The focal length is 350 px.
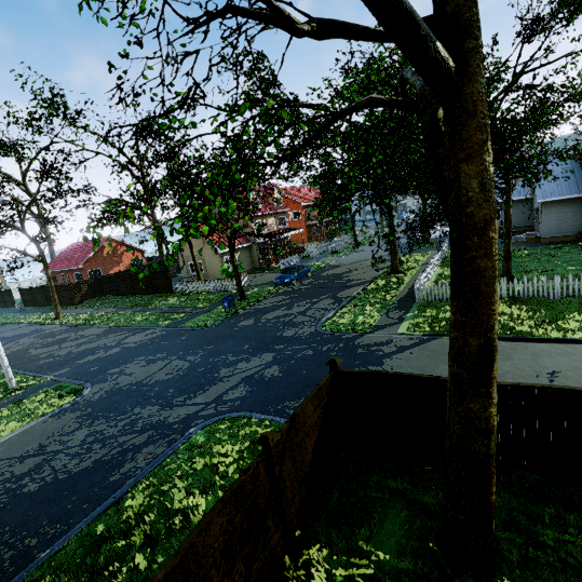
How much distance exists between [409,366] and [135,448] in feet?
30.0

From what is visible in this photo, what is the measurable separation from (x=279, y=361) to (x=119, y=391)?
22.0 feet

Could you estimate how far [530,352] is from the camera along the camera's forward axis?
11686mm

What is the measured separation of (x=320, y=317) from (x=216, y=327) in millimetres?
6349

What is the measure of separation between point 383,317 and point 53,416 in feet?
48.2

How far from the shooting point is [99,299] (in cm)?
3824

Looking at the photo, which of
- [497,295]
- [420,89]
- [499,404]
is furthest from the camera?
[499,404]

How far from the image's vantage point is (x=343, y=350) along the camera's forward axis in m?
14.4

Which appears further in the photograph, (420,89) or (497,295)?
(420,89)

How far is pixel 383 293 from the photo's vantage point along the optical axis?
70.5 ft

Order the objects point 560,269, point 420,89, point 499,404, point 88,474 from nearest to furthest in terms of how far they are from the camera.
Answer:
1. point 420,89
2. point 499,404
3. point 88,474
4. point 560,269

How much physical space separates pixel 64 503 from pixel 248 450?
459 cm

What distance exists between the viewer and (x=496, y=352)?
4.63m

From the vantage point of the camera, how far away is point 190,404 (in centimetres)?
1217

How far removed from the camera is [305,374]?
12.9 meters

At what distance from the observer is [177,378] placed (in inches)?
572

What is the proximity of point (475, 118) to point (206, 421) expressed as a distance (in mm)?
10387

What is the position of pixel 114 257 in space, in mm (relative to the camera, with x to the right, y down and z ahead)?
(-25935, -4887, 50483)

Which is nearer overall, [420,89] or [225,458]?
[420,89]

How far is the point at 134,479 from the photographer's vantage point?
8.86 meters

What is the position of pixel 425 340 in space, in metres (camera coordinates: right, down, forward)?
(5.42, 2.01, 14.00)

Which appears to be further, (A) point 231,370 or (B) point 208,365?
(B) point 208,365

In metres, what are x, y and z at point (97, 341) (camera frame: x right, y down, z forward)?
(-12.56, 3.31, 22.32)
